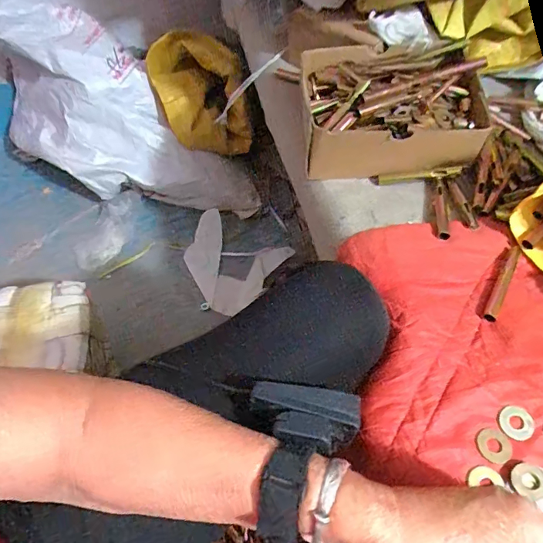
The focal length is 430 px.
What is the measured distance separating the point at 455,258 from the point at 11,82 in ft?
3.526

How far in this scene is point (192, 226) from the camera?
1006 mm

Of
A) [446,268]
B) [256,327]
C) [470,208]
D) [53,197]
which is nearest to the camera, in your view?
[256,327]

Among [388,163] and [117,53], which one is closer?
[388,163]

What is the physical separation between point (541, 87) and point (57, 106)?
85.8 centimetres

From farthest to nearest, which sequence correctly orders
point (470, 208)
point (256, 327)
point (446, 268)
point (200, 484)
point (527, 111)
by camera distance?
point (527, 111), point (470, 208), point (446, 268), point (256, 327), point (200, 484)

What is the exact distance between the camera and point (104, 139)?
92.6 centimetres

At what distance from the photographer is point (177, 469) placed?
0.249 meters

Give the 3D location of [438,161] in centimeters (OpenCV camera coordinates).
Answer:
(18.1, -11.9, 47.2)

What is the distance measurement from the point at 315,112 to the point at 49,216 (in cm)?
84.9

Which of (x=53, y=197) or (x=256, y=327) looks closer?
(x=256, y=327)

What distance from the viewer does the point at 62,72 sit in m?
0.852

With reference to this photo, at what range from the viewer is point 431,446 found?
0.323 metres

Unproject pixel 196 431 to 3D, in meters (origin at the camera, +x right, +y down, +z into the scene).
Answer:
(-0.045, 0.096, 0.259)

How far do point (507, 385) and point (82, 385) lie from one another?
0.316m

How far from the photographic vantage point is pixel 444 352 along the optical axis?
1.183 ft

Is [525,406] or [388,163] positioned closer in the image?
[525,406]

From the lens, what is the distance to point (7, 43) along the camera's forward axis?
33.60 inches

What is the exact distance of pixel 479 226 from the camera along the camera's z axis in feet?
1.449

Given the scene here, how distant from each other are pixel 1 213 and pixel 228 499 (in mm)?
1173

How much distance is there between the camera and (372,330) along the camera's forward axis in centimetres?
35.8

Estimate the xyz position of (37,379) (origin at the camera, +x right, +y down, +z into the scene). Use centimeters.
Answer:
(-14.2, 6.6, 26.0)

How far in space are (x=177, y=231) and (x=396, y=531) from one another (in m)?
0.858
